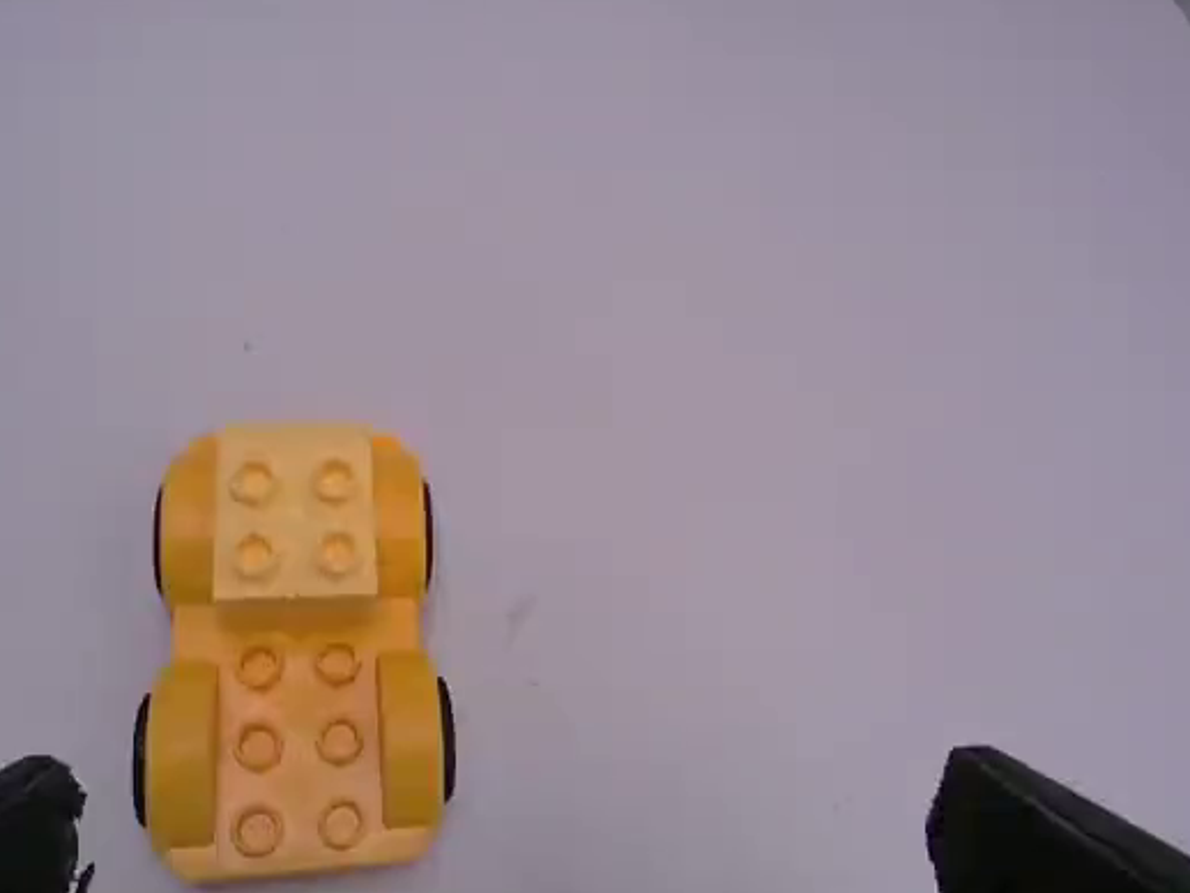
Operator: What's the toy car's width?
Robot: 0.052 metres.
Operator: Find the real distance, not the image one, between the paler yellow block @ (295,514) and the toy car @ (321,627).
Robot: 0.025 metres.
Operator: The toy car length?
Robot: 0.090 metres.
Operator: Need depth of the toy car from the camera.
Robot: 0.189 metres.
